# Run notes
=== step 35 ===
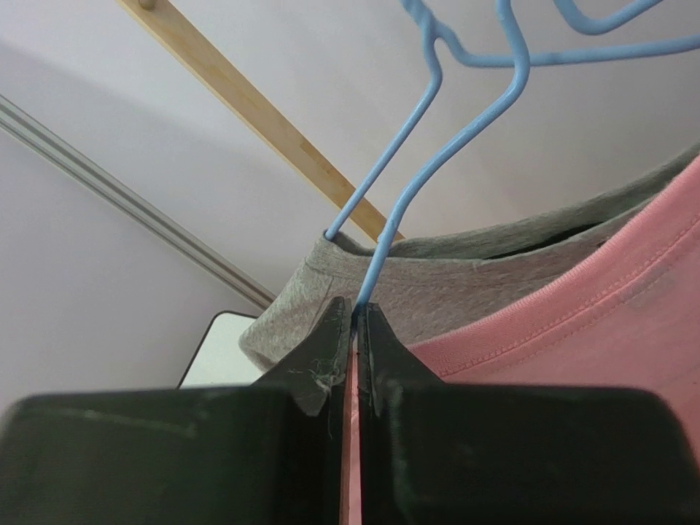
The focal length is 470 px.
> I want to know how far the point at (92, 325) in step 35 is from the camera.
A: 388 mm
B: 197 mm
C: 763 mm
C
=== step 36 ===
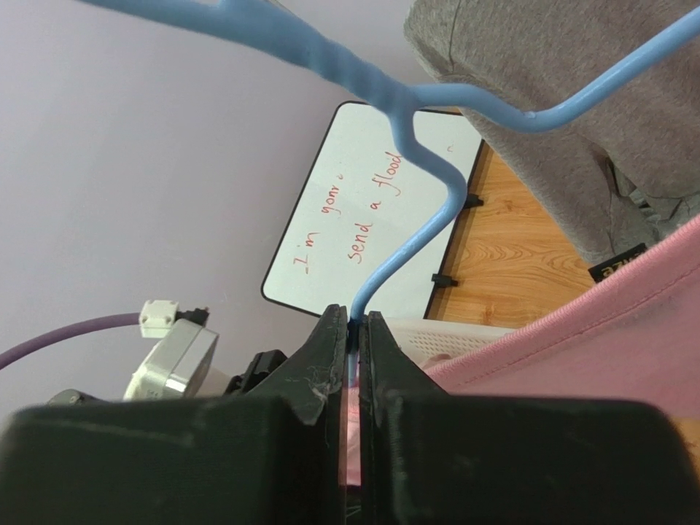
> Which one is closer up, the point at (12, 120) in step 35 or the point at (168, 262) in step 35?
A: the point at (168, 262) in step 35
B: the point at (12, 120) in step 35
B
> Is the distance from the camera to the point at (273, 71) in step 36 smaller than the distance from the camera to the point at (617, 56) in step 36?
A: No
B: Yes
A
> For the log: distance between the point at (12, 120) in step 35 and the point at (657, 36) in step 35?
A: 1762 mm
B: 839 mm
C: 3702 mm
B
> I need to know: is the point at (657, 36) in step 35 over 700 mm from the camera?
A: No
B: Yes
A
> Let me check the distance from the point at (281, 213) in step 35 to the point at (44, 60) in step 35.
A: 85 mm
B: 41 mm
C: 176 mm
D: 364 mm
D
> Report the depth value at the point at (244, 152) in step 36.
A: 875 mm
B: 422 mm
A
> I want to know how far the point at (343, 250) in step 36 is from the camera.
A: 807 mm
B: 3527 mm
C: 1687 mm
A
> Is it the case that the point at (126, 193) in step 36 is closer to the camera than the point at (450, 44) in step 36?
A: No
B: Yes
A
